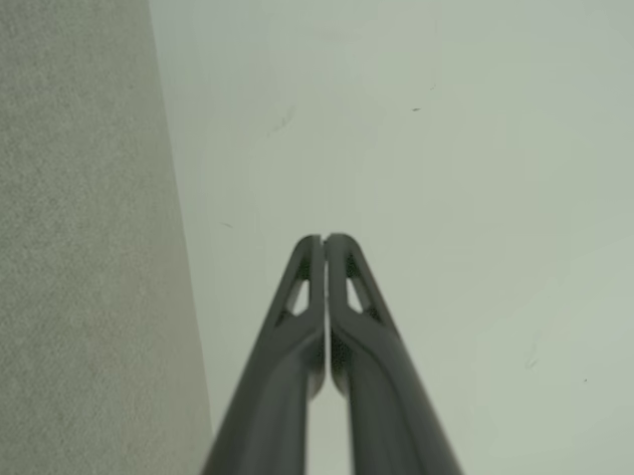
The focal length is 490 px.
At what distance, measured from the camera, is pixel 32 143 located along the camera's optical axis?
0.188m

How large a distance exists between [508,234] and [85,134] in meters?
0.561

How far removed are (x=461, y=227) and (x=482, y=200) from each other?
0.047 m

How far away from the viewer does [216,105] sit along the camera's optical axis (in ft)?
1.875

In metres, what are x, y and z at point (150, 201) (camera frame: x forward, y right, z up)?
(0.320, -0.109, 0.024)

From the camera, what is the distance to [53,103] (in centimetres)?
19.9

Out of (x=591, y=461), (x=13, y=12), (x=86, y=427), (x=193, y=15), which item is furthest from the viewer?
(x=591, y=461)

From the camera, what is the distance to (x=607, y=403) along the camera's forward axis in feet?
2.480

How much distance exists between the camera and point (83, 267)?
0.772ft

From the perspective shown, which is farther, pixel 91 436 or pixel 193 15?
pixel 193 15

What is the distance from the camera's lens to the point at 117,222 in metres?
0.268

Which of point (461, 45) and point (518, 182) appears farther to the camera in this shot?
point (518, 182)

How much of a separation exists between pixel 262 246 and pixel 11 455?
511mm

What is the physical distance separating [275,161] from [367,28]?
0.197 m

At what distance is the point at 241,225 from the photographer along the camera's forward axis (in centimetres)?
67.9

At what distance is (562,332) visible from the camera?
0.705 meters

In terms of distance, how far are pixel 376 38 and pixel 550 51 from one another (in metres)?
0.191

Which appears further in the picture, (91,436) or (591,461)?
(591,461)

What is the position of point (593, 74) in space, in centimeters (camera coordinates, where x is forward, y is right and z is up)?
(53.0, 30.6, 18.0)

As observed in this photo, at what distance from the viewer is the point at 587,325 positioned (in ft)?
2.287

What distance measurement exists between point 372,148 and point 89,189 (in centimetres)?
41.4

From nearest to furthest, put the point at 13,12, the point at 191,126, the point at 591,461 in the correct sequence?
1. the point at 13,12
2. the point at 191,126
3. the point at 591,461

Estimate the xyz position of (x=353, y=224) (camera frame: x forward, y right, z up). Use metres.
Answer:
(0.660, 0.046, 0.019)
